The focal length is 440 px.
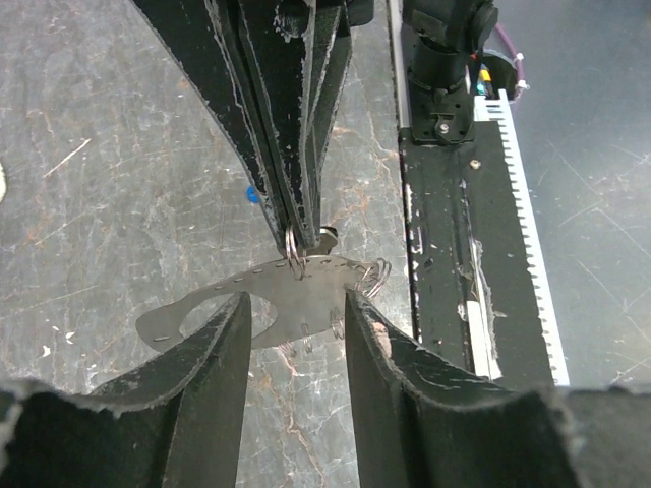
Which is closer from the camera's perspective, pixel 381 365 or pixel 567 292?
pixel 381 365

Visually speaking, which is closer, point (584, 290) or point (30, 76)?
point (584, 290)

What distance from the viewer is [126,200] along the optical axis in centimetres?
47.6

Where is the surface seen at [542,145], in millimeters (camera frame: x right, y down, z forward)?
(241, -110, 502)

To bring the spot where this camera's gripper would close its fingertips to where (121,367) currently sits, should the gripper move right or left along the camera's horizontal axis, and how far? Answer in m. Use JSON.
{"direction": "left", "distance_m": 0.180}

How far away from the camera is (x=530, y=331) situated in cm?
41.1

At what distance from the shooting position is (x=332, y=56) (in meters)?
0.15

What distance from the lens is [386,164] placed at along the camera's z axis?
494 mm

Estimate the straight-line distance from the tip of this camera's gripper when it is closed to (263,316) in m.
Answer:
0.27

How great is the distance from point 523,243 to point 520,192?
0.06 m

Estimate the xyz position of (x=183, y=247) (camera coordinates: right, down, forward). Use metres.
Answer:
(-0.148, 0.004, 0.451)

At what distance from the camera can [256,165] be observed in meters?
0.13

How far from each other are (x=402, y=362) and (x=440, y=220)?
1.292 feet

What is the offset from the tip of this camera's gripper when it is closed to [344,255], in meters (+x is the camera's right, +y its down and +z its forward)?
(0.028, -0.007, 0.297)

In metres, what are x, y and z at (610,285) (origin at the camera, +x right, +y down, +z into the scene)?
(0.271, 0.039, 0.430)

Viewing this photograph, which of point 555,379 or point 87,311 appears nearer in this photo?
point 555,379

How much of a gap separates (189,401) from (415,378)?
0.127 feet

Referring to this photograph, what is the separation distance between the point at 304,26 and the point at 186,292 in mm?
367

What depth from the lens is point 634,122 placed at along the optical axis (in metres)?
0.51

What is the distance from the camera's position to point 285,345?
16.04 inches

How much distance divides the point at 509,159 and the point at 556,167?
0.05 metres

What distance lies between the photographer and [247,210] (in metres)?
0.47

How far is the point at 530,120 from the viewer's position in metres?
0.52

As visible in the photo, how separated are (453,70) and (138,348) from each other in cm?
44.1

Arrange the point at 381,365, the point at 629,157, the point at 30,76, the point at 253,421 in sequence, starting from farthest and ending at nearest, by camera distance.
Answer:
the point at 30,76
the point at 629,157
the point at 253,421
the point at 381,365

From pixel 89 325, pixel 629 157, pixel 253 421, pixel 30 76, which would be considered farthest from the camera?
pixel 30 76

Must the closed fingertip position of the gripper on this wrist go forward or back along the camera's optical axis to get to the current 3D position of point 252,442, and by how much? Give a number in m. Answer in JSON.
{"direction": "forward", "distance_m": 0.223}
